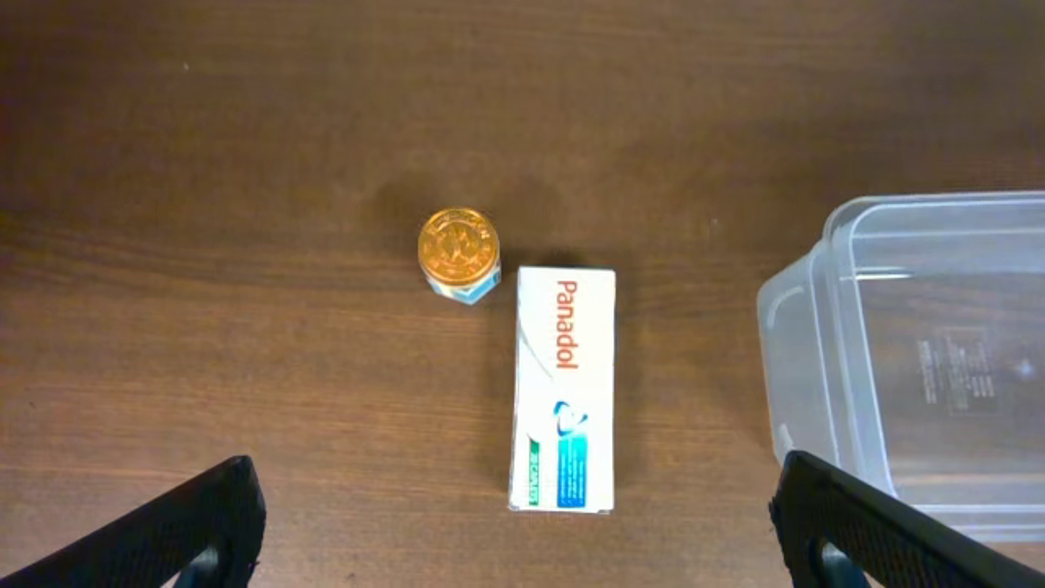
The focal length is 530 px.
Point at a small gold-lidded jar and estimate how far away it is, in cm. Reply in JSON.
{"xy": [459, 252], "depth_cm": 25.6}
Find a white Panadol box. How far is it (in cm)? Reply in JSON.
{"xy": [564, 387], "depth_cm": 26.2}
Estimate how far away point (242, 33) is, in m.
0.343
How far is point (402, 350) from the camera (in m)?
0.295
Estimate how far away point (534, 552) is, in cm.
27.2
